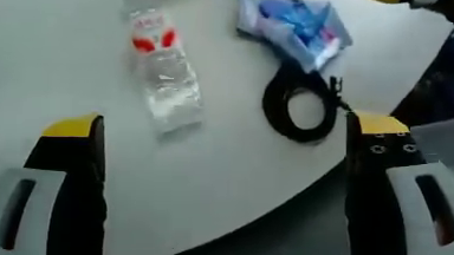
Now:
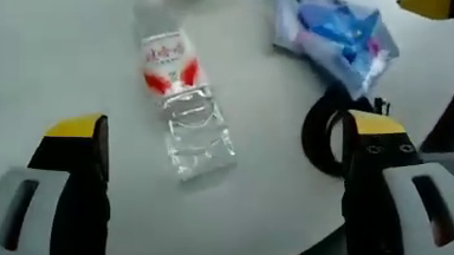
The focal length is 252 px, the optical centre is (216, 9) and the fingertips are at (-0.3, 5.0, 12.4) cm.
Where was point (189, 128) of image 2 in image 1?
[168, 92]
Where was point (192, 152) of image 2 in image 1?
[170, 108]
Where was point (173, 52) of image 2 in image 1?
[157, 23]
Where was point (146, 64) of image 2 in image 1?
[134, 32]
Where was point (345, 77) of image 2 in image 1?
[298, 54]
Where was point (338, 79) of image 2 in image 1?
[292, 56]
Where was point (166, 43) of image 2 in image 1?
[151, 16]
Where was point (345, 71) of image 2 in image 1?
[298, 49]
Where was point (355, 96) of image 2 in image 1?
[307, 69]
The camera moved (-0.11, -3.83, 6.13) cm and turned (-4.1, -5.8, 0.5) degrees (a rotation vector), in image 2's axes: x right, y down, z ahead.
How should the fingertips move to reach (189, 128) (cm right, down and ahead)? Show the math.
In image 1: (168, 92)
Lens distortion: too large to triangulate
Estimated depth ≈ 17.9 cm
Right of the camera ≈ -2.1 cm
Down from the camera ≈ 9.2 cm
Offset = (right, down, depth) - fingertips = (-2.1, 9.2, 17.9) - (-0.3, 5.0, 12.4) = (-1.8, 4.2, 5.5) cm
Between the fingers? no
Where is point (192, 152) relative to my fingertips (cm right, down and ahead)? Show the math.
In image 1: (170, 108)
Lens distortion: too large to triangulate
Estimated depth ≈ 17.9 cm
Right of the camera ≈ -2.0 cm
Down from the camera ≈ 11.6 cm
Offset = (right, down, depth) - fingertips = (-2.0, 11.6, 17.9) - (-0.3, 5.0, 12.4) = (-1.7, 6.6, 5.5) cm
Between the fingers? no
